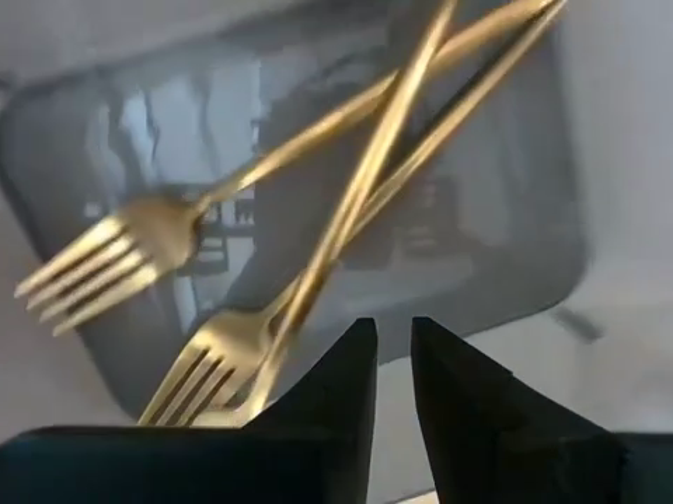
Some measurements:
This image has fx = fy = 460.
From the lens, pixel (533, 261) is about 169 millimeters away.
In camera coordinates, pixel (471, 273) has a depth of 168 millimeters.
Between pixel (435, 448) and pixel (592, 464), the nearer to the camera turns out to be pixel (592, 464).
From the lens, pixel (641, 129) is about 160 millimeters away.
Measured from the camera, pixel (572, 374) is 181 millimeters away.
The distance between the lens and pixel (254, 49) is 141 millimeters.
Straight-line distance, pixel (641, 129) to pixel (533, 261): 60 millimeters.
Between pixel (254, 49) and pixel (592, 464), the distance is 139 millimeters.
